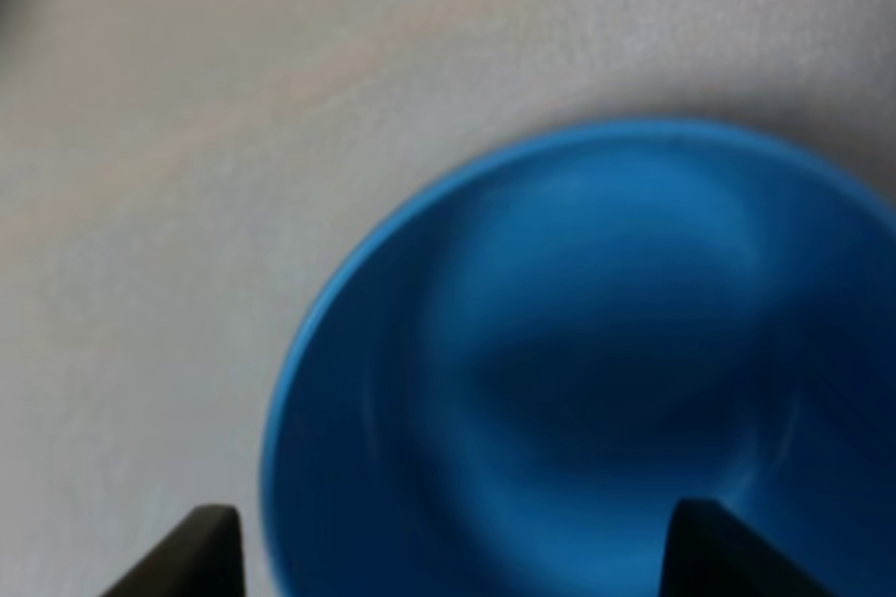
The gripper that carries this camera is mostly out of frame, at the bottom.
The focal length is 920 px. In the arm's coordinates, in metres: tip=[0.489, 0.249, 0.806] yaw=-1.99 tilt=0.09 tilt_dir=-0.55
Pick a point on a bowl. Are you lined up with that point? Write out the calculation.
Bowl: pixel (582, 399)
Spot straight below the gripper: (430, 382)
Gap right in the image: about 0.033 m
Gap up in the image: about -0.005 m
Image right, in the arm's axes = (cos(yaw), sin(yaw)) = (cos(-1.99), sin(-1.99)) = (-0.407, -0.913)
Image up, in the arm's axes = (-sin(yaw), cos(yaw)) = (0.913, -0.407)
Move = gap right * image right + gap up * image up = 0.033 * (-0.407, -0.913) + (-0.005) * (0.913, -0.407) = (-0.018, -0.028) m
Goal = tip + move = (0.489, 0.249) + (-0.018, -0.028) = (0.471, 0.221) m
Distance to move = sqrt((-0.018)^2 + (-0.028)^2) = 0.033 m
Lined up (within 0.02 m)? 0.033 >= 0.02, so no
